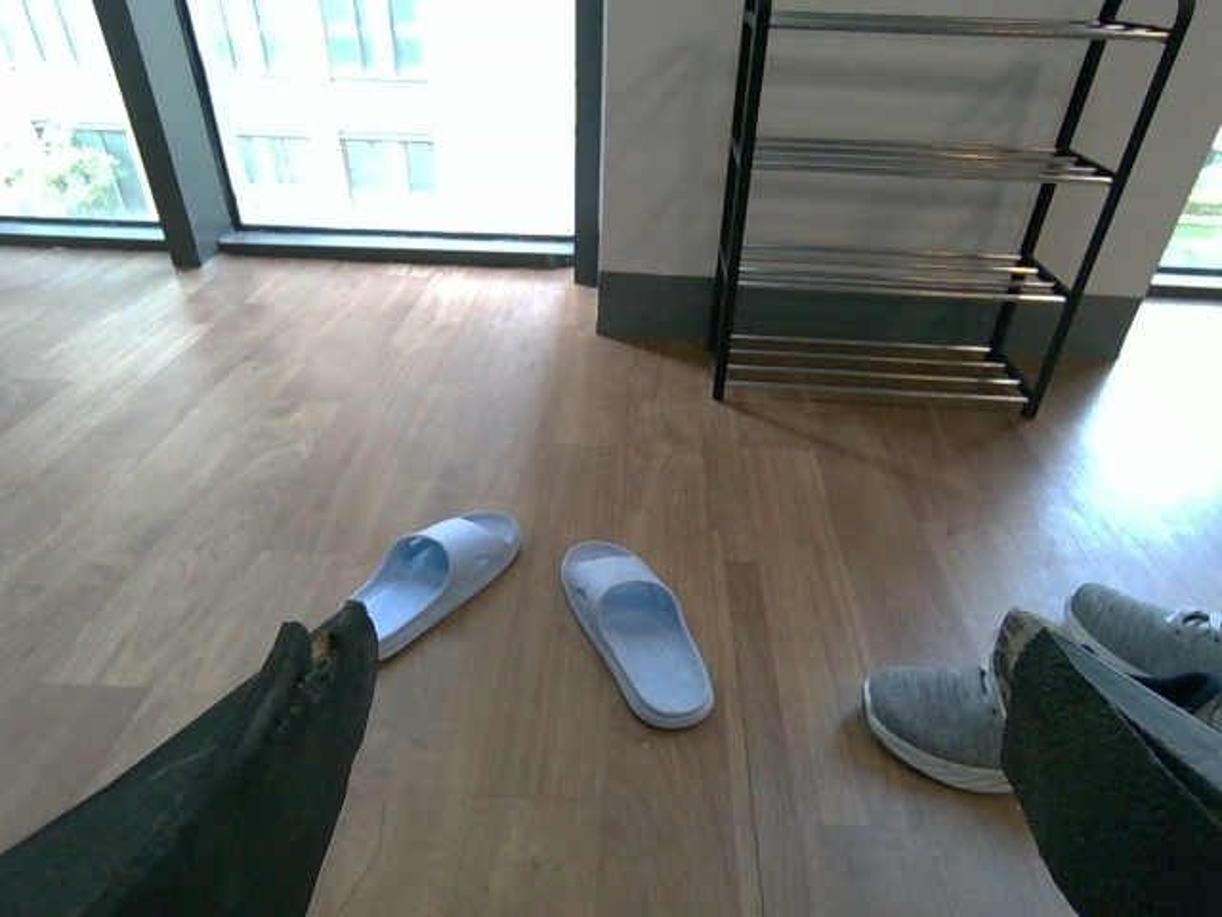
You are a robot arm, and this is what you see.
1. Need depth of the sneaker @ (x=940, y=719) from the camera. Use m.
0.644
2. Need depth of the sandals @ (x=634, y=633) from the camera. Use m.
0.735
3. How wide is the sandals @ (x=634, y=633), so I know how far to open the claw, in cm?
9.1
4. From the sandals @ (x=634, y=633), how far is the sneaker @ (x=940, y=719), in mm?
278
